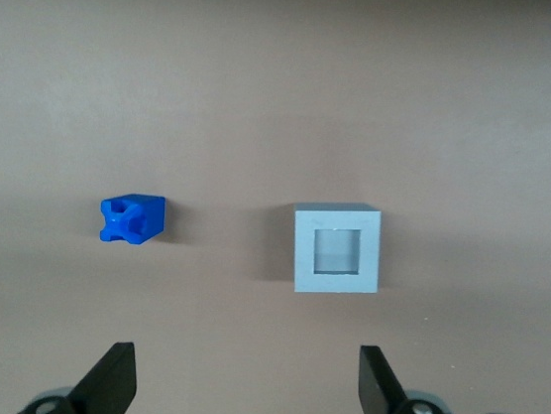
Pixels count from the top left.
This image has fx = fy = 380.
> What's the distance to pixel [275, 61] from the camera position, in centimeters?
46.4 cm
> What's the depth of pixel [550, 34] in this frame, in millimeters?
456 mm
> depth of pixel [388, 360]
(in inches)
20.0 in
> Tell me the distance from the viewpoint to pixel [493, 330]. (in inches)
19.7 in
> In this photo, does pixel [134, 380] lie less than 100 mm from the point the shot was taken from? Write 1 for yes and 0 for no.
0
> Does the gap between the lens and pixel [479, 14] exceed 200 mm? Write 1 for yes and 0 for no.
1
